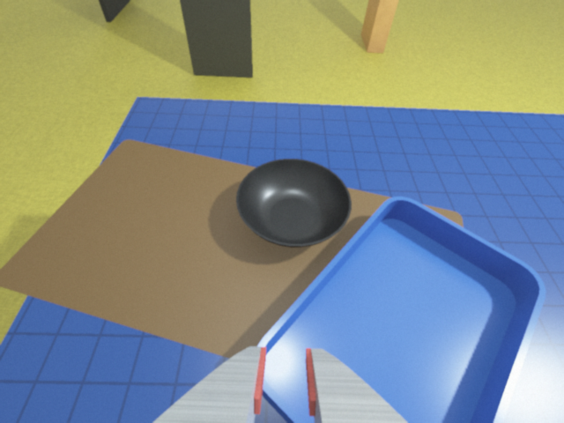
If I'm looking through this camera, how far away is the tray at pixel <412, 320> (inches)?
14.8 inches.

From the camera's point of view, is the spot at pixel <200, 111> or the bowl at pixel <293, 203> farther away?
The spot at pixel <200, 111>.

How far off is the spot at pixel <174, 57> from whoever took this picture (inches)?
79.6 inches.

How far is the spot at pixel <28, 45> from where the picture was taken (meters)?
2.046 meters.

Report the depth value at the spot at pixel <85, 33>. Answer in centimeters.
218.7 centimeters.

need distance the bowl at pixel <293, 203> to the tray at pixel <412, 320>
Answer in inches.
9.0 inches.

